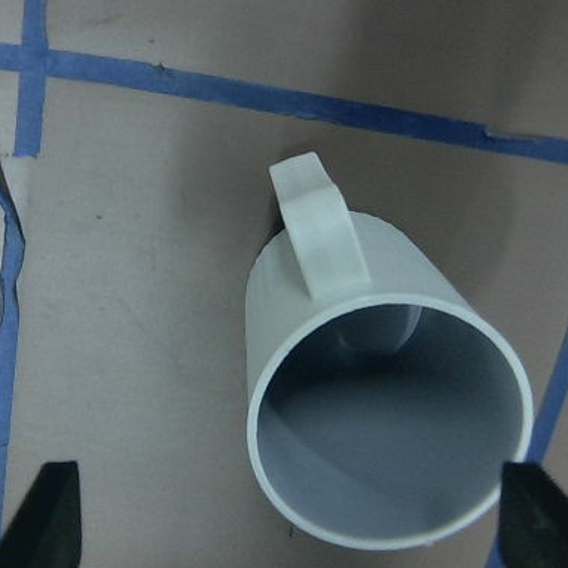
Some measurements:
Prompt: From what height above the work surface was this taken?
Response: 268 mm

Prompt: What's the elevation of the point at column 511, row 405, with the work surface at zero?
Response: 89 mm

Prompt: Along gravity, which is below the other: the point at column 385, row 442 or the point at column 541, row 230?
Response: the point at column 541, row 230

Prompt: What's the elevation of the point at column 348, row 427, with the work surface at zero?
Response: 42 mm

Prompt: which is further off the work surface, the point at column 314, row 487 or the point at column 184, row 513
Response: the point at column 314, row 487

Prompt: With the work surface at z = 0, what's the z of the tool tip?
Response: 133 mm

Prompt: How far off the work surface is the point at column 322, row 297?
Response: 87 mm

